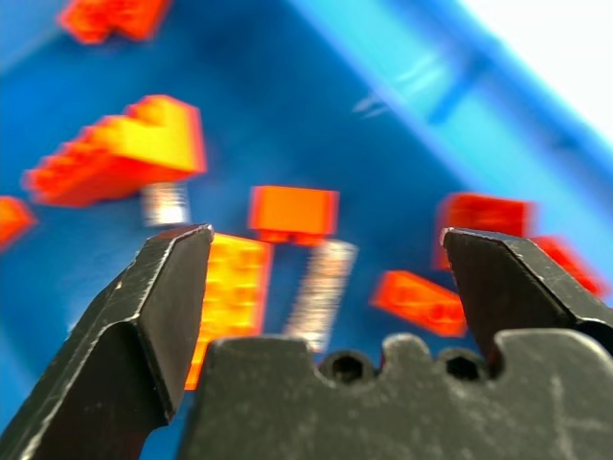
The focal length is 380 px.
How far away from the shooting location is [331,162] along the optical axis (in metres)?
0.159

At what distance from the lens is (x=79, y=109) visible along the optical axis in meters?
0.168

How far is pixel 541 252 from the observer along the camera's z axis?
7.5 centimetres

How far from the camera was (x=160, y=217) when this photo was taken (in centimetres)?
15.5

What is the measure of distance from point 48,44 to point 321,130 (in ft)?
0.445

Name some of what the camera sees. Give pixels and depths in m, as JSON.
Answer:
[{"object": "bare battery", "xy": [321, 292], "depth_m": 0.149}]

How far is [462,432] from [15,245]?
0.184 metres

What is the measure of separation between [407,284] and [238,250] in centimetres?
6.5

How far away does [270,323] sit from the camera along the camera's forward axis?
0.485 ft

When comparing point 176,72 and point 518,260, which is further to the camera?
point 176,72

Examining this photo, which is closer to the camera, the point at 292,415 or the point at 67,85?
the point at 292,415

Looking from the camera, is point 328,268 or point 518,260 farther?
point 328,268

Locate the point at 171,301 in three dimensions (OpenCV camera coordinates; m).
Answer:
(-0.024, 0.014, 0.071)

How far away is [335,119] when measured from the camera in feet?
0.529

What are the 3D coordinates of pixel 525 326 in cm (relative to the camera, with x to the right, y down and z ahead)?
(4.2, 1.8, 7.0)

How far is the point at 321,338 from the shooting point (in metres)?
0.146

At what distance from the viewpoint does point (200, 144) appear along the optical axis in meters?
0.162

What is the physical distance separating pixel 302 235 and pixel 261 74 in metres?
0.074
